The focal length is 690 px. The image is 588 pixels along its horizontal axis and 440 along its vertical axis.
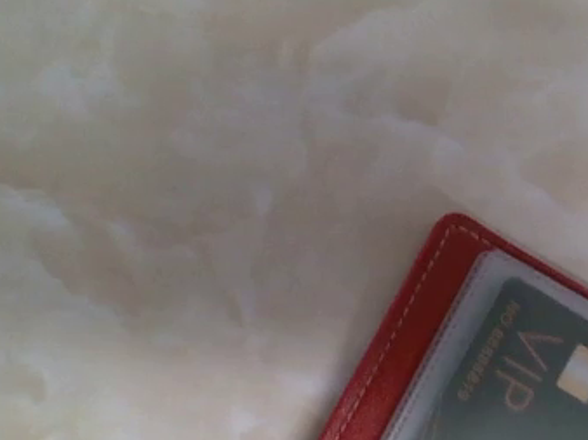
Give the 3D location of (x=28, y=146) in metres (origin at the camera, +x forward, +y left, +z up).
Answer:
(0.164, 0.060, 0.016)

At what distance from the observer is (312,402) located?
0.16 meters

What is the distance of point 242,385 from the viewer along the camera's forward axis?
0.516ft

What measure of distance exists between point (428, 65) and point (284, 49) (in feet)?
0.11

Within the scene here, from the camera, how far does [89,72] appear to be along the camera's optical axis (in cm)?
16.6

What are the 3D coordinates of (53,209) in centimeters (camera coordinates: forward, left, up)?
(16.2, 5.5, 0.2)

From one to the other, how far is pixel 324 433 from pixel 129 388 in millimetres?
46

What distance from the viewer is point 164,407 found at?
157mm

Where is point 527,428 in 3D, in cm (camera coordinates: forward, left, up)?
(14.7, -5.3, -4.7)

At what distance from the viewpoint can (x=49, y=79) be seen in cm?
16.6

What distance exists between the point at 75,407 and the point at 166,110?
0.07m

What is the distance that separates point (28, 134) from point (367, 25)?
3.25 inches

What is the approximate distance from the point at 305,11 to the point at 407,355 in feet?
0.28

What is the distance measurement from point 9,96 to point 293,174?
0.07 meters

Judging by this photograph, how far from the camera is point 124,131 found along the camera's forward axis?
164 mm

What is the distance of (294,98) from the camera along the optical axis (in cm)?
16.5

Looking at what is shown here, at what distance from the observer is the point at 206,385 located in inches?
6.19

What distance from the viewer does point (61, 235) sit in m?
0.16
